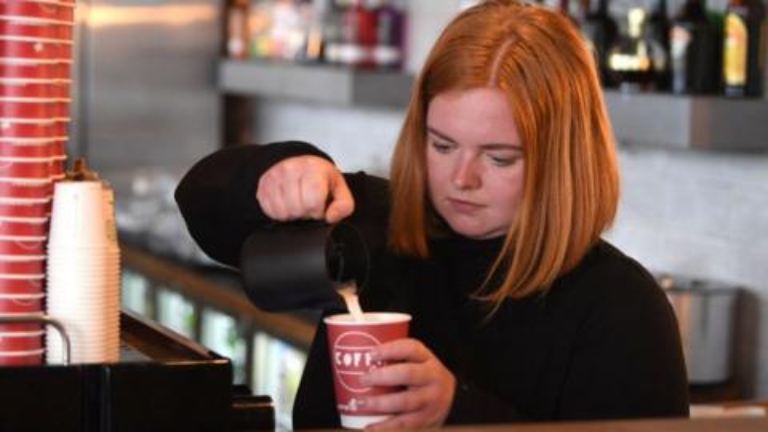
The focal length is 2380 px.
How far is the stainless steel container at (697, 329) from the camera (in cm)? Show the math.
Endpoints: (697, 279), (697, 385)
Real span ~ 21.7 cm
Apparent span = 385 - 279 = 106 px
Depth = focal length * real span / apparent span = 2380 * 21.7 / 106 = 487.2 cm
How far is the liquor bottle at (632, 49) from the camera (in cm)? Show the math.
Endpoints: (629, 9), (638, 92)
Real span ~ 17.9 cm
Apparent span = sqrt((638 - 629)**2 + (92 - 9)**2) = 83 px
Depth = focal length * real span / apparent span = 2380 * 17.9 / 83 = 513.3 cm
